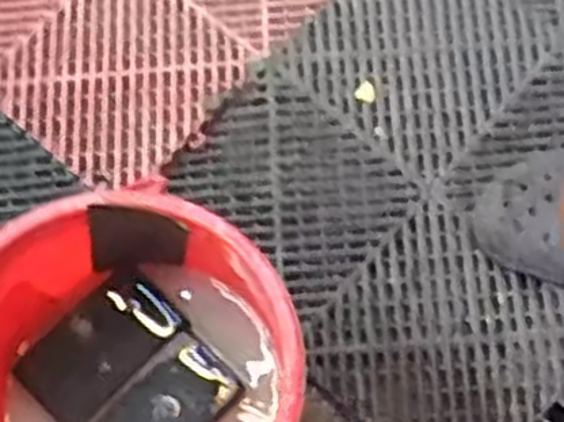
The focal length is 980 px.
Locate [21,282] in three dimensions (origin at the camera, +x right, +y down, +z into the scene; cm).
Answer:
(-19.0, 5.3, 73.5)

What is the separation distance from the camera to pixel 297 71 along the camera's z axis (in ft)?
3.114

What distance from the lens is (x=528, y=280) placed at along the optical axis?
2.790 feet

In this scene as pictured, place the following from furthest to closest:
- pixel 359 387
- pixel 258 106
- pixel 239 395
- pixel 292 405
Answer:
pixel 258 106 > pixel 359 387 > pixel 239 395 > pixel 292 405

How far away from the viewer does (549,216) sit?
2.714 ft

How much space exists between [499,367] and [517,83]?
0.901 feet

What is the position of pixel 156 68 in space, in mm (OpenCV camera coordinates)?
(-121, -138, 973)

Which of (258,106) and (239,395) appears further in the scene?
(258,106)

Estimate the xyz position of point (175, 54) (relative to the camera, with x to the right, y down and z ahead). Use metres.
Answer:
(-0.103, -0.152, 0.977)

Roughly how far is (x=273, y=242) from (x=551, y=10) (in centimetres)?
35.7

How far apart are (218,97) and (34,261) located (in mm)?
285

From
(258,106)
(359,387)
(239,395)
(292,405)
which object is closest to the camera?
(292,405)

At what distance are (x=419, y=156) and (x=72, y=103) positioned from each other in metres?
0.338

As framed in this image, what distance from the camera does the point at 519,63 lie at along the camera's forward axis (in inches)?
36.95

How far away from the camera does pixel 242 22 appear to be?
982 millimetres

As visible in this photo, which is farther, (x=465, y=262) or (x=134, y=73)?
(x=134, y=73)

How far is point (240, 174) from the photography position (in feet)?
3.012

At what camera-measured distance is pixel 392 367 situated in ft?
2.776

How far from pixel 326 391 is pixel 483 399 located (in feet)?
0.444

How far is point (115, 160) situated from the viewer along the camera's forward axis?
36.99 inches

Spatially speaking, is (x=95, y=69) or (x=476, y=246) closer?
(x=476, y=246)

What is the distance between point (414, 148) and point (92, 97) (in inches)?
12.36

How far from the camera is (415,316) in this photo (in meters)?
0.862
